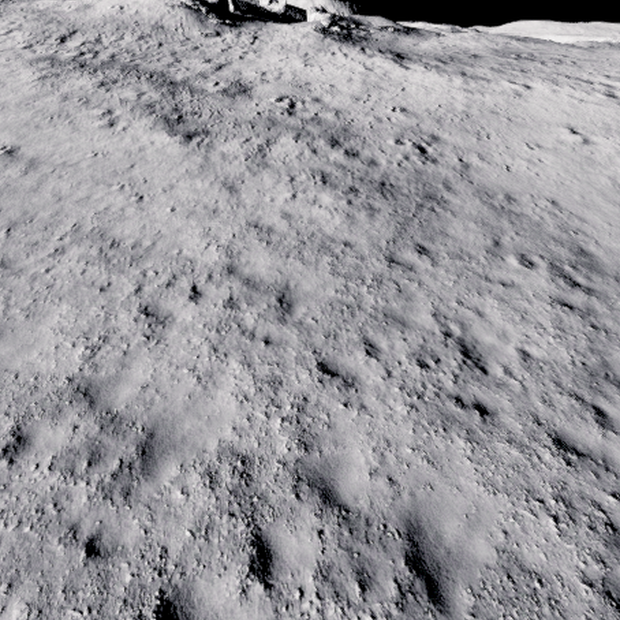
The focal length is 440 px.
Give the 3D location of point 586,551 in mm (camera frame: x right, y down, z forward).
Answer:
(3535, 3055, 5450)

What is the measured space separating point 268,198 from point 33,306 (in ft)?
22.3

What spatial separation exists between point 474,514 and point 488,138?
55.5ft

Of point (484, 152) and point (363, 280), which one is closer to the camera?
point (363, 280)

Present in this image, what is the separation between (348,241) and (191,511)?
25.1ft

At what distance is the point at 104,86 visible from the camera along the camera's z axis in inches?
905

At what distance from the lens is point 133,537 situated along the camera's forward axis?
230 inches

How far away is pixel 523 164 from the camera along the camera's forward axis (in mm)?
16018

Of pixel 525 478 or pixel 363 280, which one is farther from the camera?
pixel 363 280

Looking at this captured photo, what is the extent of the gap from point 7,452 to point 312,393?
14.7 ft

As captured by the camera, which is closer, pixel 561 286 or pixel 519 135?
pixel 561 286

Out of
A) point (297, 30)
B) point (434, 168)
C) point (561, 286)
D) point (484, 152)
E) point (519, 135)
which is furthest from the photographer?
point (297, 30)

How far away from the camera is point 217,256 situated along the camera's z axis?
36.7ft

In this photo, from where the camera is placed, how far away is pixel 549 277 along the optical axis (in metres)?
10.4

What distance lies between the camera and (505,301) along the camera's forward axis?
9681mm

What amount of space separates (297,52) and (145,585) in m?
35.1

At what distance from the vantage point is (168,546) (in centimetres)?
572

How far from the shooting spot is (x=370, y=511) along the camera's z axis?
5984 millimetres

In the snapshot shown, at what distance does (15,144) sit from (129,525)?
16.5 meters

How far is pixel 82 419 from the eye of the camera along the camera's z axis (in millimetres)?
7346

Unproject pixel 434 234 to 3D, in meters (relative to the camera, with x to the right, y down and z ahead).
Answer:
(3.58, -2.18, 12.02)

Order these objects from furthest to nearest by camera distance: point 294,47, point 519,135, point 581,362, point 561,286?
point 294,47, point 519,135, point 561,286, point 581,362

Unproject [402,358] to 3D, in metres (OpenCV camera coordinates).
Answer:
(1.80, 0.91, 8.31)
